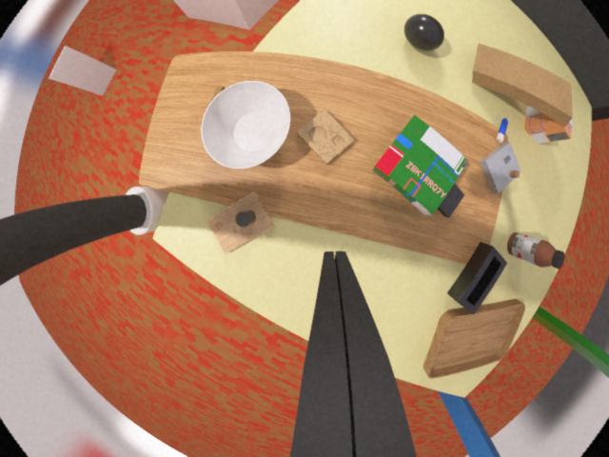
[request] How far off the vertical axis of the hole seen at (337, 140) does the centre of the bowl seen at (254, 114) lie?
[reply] Approx. 0.126 meters
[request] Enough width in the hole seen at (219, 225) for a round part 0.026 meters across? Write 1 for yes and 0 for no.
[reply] 0
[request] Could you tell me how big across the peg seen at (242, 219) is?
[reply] Approx. 0.022 meters
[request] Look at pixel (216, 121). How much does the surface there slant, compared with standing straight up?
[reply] Approx. 32 degrees
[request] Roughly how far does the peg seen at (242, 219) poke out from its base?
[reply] Approx. 0.029 meters
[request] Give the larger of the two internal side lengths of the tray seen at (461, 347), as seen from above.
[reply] Approx. 0.239 meters
